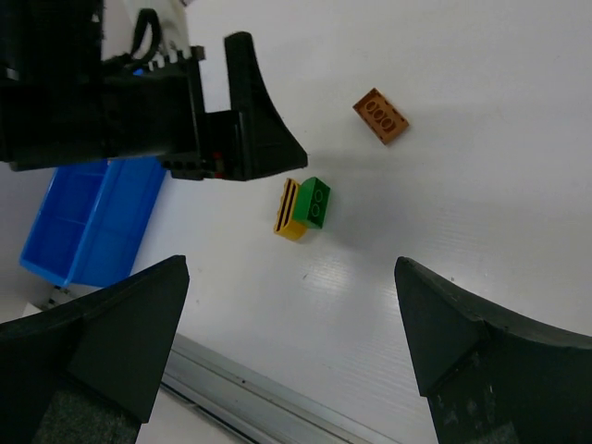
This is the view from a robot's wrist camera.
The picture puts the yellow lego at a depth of 14.8 inches.
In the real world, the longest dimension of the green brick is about 2.0 inches.
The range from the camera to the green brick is 14.6 inches.
